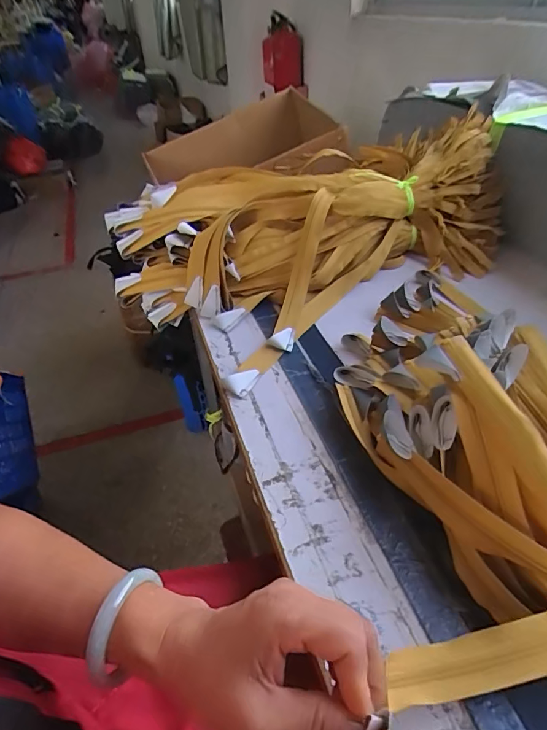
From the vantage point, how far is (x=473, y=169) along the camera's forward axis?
75.5cm

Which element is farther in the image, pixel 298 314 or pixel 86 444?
pixel 86 444

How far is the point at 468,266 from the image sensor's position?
766mm

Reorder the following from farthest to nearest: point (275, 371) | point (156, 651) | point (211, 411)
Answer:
point (211, 411) → point (275, 371) → point (156, 651)

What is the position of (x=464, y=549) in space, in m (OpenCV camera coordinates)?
(0.162, 0.156, 0.355)

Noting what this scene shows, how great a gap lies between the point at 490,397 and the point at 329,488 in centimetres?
18.5

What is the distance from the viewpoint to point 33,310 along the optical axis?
2.13 meters

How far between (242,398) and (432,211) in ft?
1.70

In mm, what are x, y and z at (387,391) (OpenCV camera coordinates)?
(137, 31, 503)

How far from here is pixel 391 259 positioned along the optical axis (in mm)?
795

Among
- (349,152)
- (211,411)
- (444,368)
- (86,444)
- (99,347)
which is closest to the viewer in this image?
(444,368)

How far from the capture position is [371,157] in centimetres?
85.3

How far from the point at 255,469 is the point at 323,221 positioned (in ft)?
1.44

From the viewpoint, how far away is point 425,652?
296 mm

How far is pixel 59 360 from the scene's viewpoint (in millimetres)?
2014

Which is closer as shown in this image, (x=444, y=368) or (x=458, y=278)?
(x=444, y=368)

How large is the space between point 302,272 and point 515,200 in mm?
423

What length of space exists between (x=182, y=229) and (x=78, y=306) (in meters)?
1.58

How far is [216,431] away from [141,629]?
3.242 ft

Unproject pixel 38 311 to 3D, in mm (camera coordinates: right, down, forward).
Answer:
(-1183, -270, 2121)

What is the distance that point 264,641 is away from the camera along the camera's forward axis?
8.44 inches

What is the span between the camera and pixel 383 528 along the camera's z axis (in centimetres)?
41.6

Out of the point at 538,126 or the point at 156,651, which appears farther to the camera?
the point at 538,126
